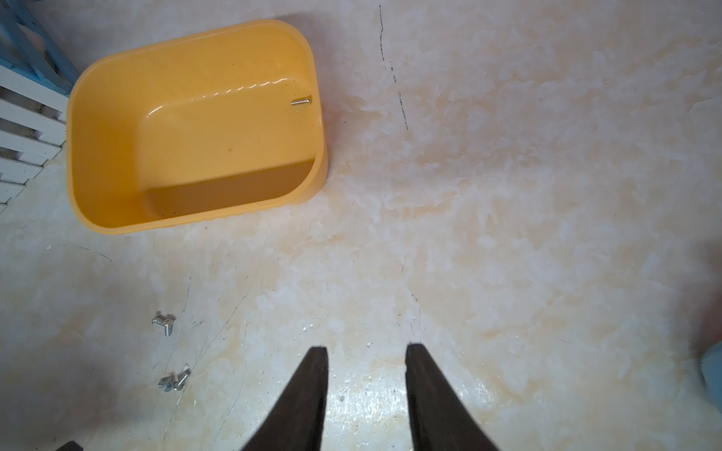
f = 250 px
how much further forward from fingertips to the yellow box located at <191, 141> Estimated 9.5 inches.
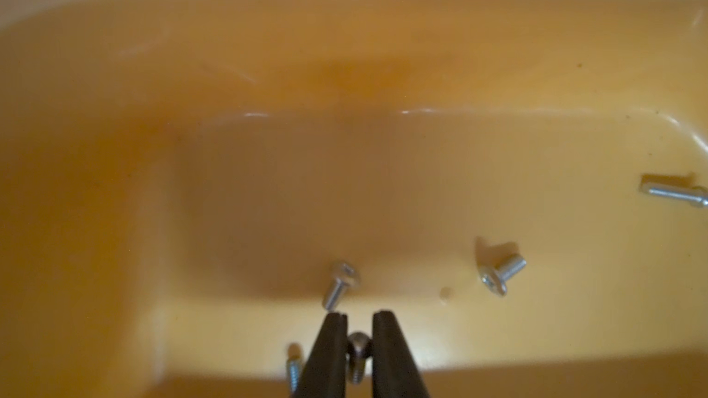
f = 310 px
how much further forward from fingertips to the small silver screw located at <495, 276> Estimated 0.9 inches.
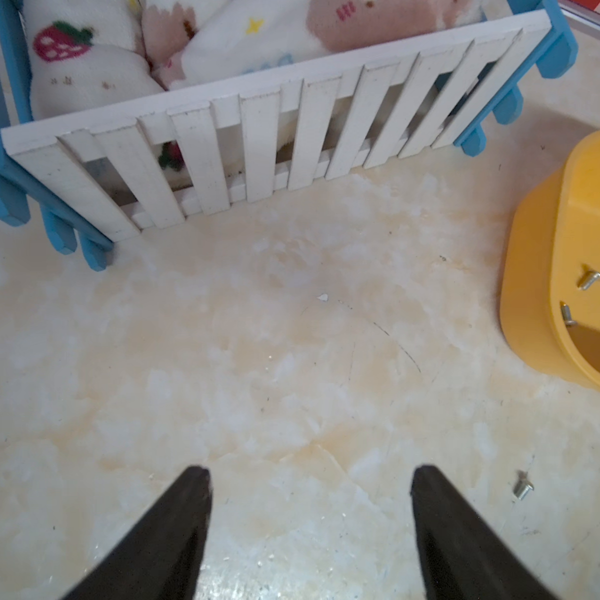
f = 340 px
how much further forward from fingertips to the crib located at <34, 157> Estimated 3.4 inches.
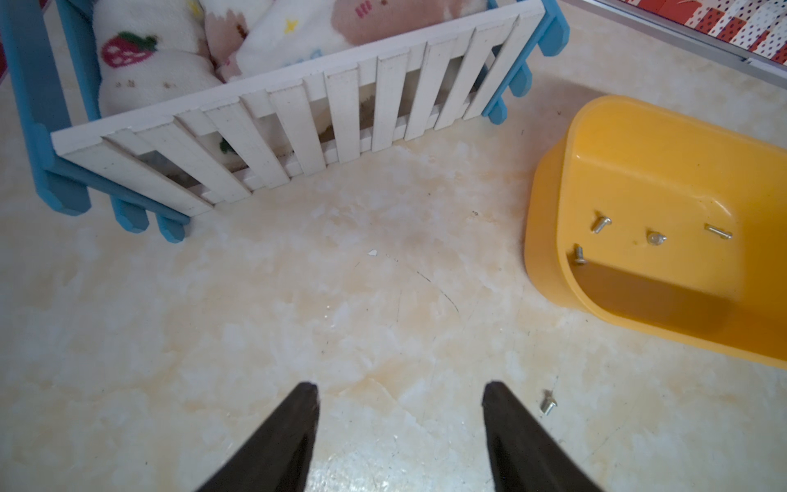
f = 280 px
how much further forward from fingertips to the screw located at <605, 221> Estimated 6.9 inches.
